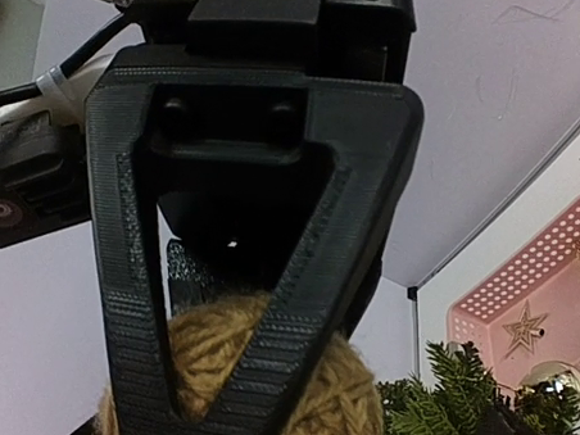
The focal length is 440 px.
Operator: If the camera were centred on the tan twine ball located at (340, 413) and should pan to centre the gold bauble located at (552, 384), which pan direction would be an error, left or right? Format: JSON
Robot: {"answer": "left"}
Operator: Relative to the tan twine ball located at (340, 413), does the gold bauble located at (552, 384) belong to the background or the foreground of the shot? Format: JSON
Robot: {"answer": "the background"}
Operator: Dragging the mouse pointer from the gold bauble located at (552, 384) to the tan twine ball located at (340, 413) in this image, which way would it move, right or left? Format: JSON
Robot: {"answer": "left"}
